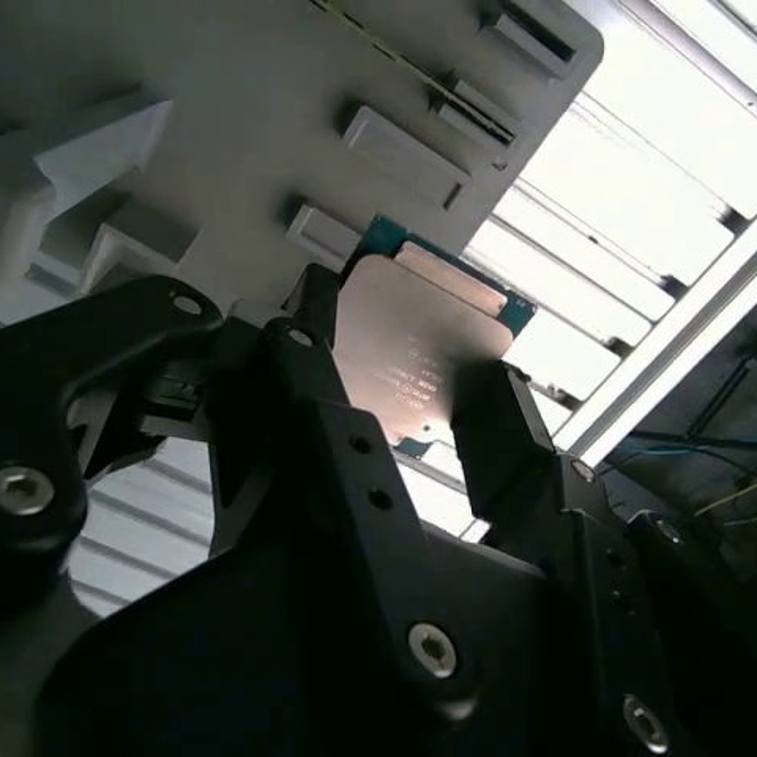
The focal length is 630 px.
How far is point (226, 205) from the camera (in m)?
0.280
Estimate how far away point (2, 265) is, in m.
0.150
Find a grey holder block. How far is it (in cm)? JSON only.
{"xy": [372, 134], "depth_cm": 25.5}
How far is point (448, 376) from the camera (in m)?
0.150
